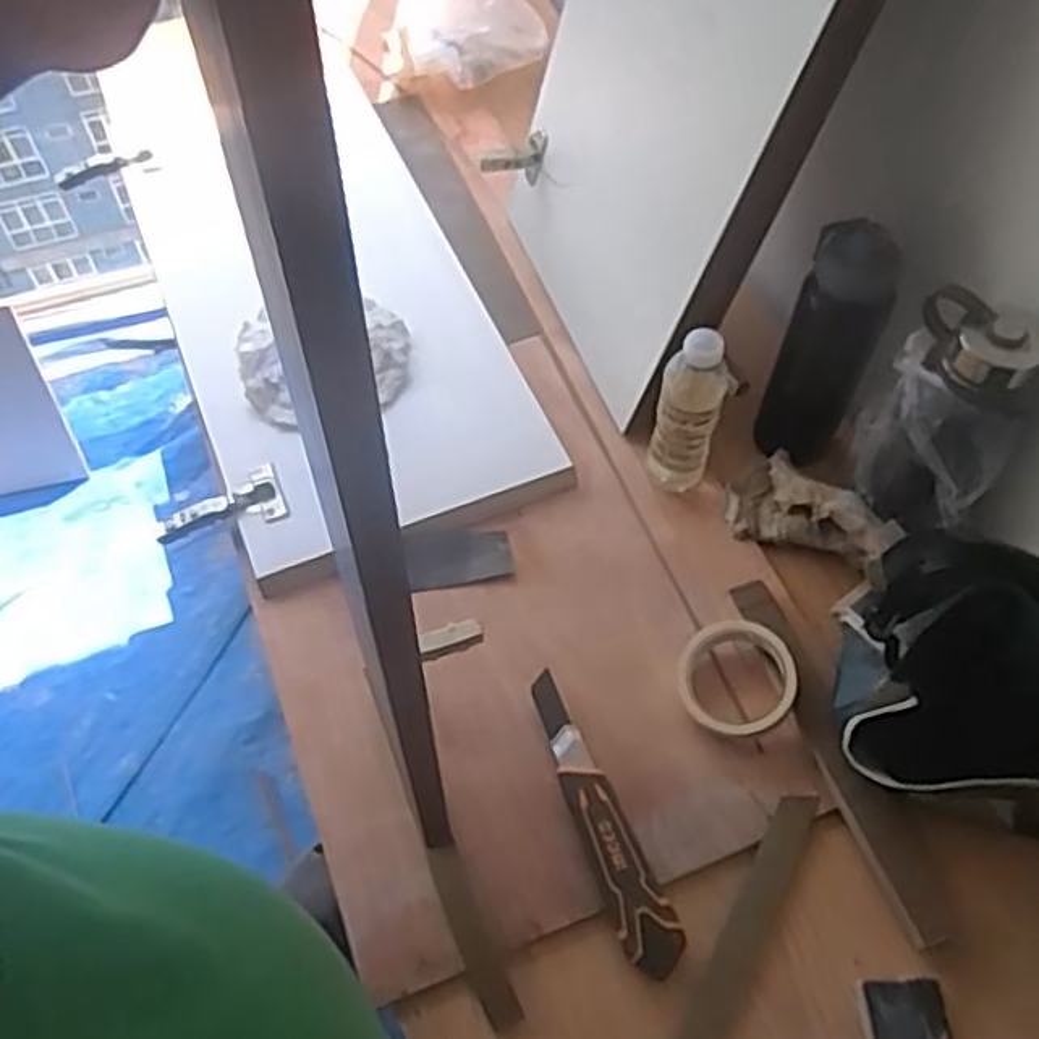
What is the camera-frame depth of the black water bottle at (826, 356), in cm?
87.4
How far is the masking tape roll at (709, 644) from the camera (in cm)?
81.0
